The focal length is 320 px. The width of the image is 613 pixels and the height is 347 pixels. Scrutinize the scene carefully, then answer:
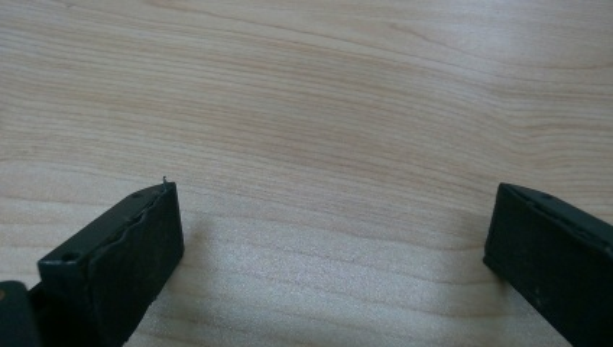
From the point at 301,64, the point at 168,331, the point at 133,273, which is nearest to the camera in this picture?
the point at 133,273

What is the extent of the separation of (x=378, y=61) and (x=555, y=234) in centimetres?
9.3

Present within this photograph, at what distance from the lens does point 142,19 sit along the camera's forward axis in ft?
0.47

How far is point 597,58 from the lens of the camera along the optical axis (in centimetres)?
14.0

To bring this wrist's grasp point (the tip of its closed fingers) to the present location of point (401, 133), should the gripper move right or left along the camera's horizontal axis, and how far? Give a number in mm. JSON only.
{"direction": "right", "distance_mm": 27}

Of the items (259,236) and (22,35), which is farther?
(22,35)

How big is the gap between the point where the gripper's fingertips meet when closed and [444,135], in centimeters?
5.0

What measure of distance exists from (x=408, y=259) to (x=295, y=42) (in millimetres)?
100

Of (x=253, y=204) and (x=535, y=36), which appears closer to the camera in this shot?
(x=253, y=204)

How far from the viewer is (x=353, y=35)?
0.14 metres

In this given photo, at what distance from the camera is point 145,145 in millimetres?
113

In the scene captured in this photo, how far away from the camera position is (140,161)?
11.0cm

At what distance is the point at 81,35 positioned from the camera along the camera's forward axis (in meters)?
0.14

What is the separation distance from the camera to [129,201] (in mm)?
70

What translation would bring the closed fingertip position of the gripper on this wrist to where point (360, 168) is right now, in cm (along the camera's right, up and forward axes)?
(1.1, 0.8, 0.0)

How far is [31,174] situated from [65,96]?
3.5cm

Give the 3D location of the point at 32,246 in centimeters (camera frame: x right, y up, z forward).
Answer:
(-8.5, -2.3, 9.7)

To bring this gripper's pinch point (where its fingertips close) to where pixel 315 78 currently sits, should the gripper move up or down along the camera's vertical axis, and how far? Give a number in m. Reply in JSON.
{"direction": "up", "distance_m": 0.045}

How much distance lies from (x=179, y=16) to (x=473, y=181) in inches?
5.71

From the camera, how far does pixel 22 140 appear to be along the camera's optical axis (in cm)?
11.4

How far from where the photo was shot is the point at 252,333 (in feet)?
0.30

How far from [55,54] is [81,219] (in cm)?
8.2

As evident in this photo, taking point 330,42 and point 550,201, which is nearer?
point 550,201

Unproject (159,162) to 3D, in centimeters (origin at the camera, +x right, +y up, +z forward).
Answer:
(-5.1, 0.4, 11.0)

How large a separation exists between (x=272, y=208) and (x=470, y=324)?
0.07 m

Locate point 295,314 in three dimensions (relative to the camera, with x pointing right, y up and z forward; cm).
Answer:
(-0.3, -4.2, 9.3)

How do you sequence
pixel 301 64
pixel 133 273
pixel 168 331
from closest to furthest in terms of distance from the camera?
pixel 133 273, pixel 168 331, pixel 301 64
